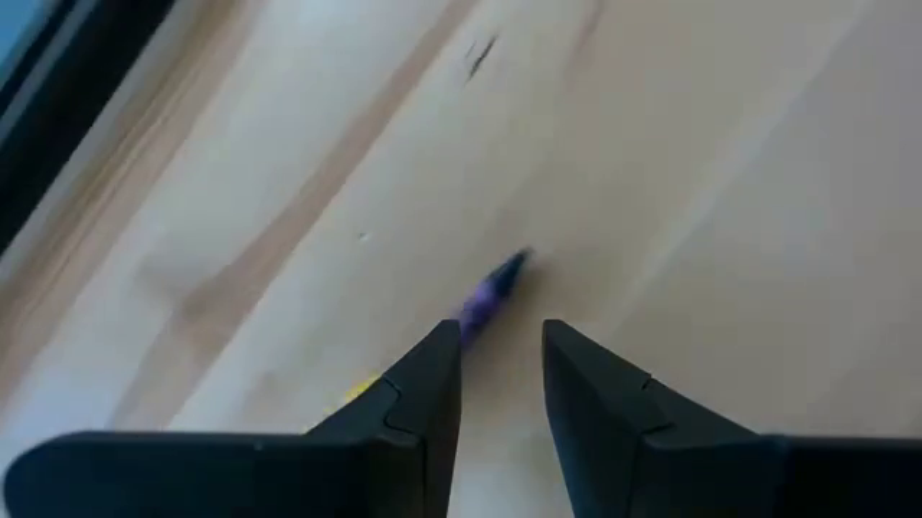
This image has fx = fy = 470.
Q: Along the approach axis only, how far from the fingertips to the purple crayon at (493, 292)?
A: 20 mm
